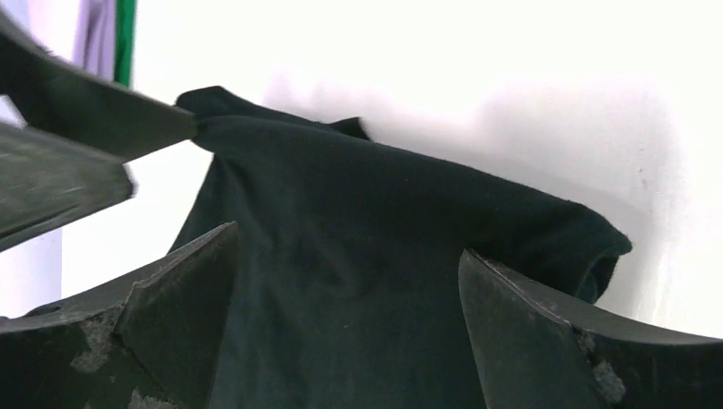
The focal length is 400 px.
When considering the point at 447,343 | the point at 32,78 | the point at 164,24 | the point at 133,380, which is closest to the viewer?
the point at 133,380

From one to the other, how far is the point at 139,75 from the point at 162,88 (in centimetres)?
5.8

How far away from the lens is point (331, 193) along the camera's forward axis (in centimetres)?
19.9

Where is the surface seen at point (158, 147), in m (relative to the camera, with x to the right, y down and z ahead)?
(-0.108, -0.030, 0.209)

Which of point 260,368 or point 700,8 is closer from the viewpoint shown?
point 700,8

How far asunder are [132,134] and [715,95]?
24.6 cm

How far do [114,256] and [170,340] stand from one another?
1.469 ft

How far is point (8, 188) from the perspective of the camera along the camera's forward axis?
0.113 metres

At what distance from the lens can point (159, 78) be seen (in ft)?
1.276

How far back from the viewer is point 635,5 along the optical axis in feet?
0.485

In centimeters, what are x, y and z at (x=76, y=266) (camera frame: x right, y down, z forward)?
(-41.4, 9.0, 56.4)

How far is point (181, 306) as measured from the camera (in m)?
0.101

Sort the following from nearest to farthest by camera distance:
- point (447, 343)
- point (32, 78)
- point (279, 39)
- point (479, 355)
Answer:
point (479, 355) → point (447, 343) → point (32, 78) → point (279, 39)

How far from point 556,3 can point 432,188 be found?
0.299 ft

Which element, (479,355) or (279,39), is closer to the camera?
(479,355)

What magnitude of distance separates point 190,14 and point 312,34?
0.167 metres

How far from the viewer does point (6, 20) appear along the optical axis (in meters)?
0.184

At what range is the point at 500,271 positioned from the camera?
4.43 inches

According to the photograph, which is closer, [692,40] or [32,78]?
[692,40]

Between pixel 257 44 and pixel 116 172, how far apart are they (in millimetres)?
200

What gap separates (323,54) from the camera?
0.247 m

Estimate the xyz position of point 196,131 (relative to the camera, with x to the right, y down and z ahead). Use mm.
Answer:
(-90, -39, 214)

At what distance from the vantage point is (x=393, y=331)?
182 millimetres
